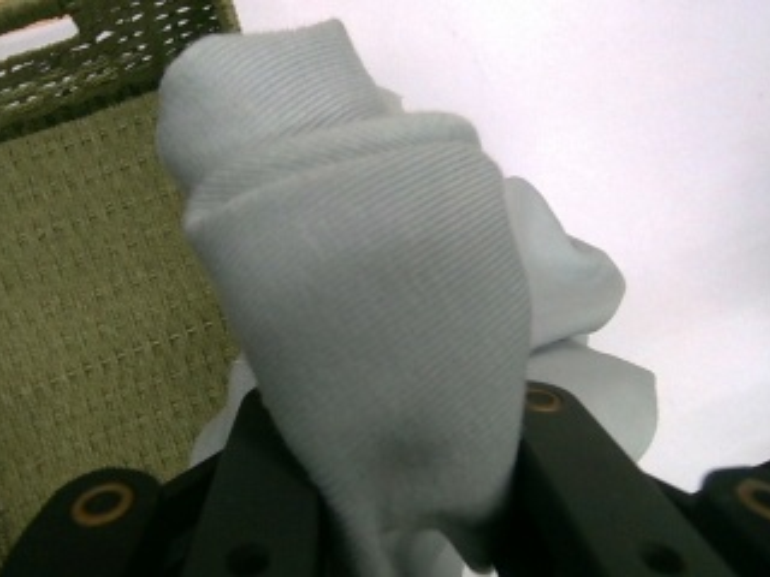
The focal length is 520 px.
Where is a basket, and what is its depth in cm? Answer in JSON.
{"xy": [27, 349], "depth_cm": 36.0}
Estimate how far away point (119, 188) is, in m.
0.371
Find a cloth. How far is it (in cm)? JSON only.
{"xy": [354, 234], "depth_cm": 6.0}
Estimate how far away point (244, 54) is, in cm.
6.6
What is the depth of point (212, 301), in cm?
37.3
